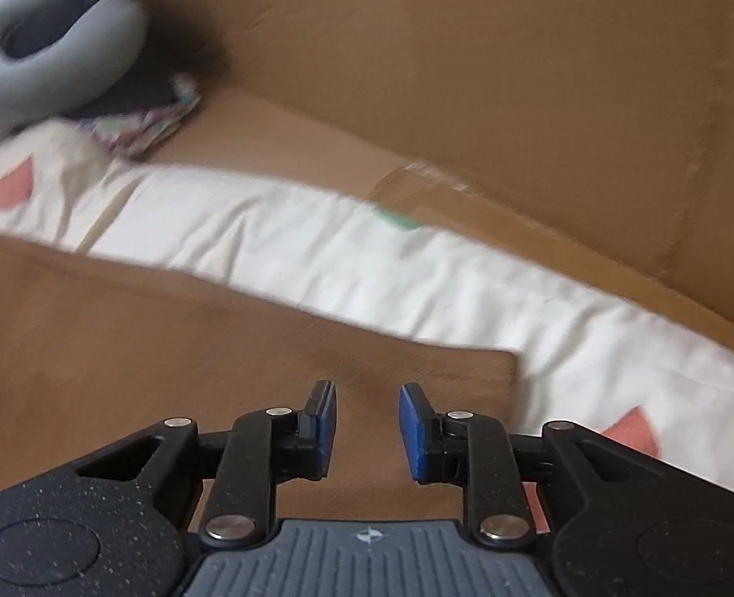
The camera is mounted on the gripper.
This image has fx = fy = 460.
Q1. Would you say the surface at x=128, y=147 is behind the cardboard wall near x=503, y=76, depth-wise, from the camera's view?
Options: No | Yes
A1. Yes

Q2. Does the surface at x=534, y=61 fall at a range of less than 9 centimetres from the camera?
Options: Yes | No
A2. No

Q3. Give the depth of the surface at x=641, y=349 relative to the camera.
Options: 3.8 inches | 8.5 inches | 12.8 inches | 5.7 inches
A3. 8.5 inches

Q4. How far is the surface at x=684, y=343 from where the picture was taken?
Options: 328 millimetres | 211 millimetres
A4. 211 millimetres

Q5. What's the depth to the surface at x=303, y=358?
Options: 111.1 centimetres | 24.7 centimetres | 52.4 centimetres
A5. 24.7 centimetres

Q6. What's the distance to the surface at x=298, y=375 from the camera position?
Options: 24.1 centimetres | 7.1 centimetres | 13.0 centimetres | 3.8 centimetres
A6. 24.1 centimetres

